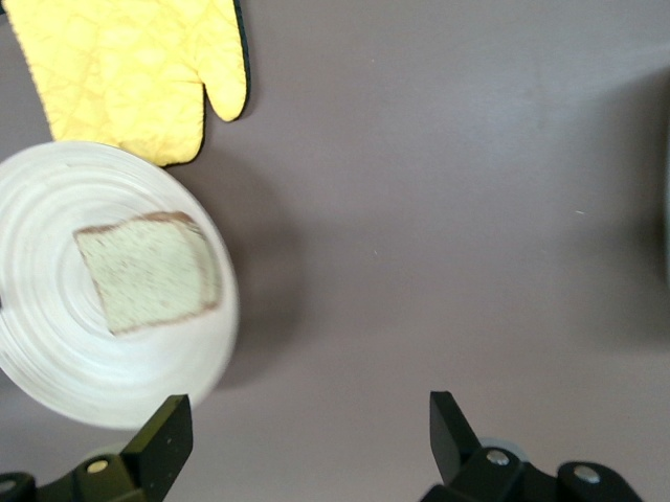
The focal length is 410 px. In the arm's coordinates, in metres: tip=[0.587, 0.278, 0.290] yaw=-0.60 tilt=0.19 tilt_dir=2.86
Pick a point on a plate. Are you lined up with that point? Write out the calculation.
Plate: pixel (96, 377)
Spot straight below the gripper: (372, 261)
Error right in the image ≈ -0.325 m
Error up in the image ≈ -0.141 m
Image right, in the arm's axes = (cos(yaw), sin(yaw)) = (cos(-0.60), sin(-0.60)) = (0.825, -0.565)
Image up, in the arm's axes = (-sin(yaw), cos(yaw)) = (0.565, 0.825)
Move = error right × image right + error up × image up = -0.325 × (0.825, -0.565) + (-0.141) × (0.565, 0.825) = (-0.348, 0.067) m
New position = tip + move = (0.587, 0.278) + (-0.348, 0.067) = (0.239, 0.345) m
Distance to move = √((-0.348)² + 0.067²) = 0.354 m
Lined up (within 0.02 m)? 0.354 ≥ 0.02, so no
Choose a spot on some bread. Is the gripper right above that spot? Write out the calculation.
Bread: pixel (152, 264)
Spot straight below the gripper: (372, 261)
Error right in the image ≈ -0.235 m
Error up in the image ≈ 0.000 m
Image right, in the arm's axes = (cos(yaw), sin(yaw)) = (cos(-0.60), sin(-0.60)) = (0.825, -0.565)
Image up, in the arm's axes = (-sin(yaw), cos(yaw)) = (0.565, 0.825)
Move = error right × image right + error up × image up = -0.235 × (0.825, -0.565) + 0.000 × (0.565, 0.825) = (-0.194, 0.133) m
New position = tip + move = (0.587, 0.278) + (-0.194, 0.133) = (0.393, 0.411) m
Distance to move = √((-0.194)² + 0.133²) = 0.235 m
Lined up (within 0.02 m)? 0.235 ≥ 0.02, so no
